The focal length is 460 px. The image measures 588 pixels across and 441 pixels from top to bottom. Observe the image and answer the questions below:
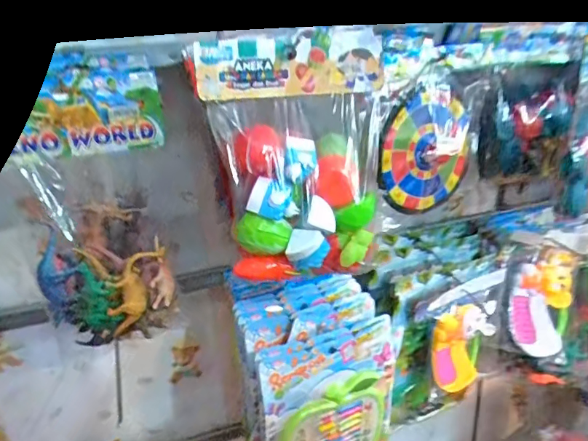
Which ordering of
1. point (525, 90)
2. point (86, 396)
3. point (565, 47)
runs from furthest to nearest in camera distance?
point (86, 396), point (525, 90), point (565, 47)

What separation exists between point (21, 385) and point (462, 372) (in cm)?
83.6

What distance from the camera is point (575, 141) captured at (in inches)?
23.73

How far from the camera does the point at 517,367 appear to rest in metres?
0.98

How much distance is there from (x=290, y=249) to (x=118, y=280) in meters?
0.22

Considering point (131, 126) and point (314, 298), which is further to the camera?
point (314, 298)

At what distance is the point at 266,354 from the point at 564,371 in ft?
2.11

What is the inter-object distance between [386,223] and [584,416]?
46.48 inches

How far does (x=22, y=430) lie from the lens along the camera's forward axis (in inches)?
34.33

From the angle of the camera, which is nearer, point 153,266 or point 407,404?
point 153,266

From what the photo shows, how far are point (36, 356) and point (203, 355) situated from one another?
0.30 meters

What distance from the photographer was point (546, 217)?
0.94 m

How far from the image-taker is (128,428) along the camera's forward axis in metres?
0.93

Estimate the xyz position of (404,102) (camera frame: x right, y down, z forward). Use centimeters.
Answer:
(13.6, -14.4, 56.0)

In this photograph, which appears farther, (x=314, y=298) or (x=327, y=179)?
(x=314, y=298)

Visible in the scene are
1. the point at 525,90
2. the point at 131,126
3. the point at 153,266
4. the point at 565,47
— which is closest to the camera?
the point at 131,126

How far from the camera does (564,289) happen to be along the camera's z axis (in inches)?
34.27

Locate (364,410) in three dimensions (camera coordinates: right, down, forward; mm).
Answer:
(111, 297, 714)

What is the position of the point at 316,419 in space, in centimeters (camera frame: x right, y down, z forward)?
(3.4, 29.5, 67.7)

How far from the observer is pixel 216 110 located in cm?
49.7

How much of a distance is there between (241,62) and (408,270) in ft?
1.82

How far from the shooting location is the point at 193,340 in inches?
35.55

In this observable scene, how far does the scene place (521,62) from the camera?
639 mm
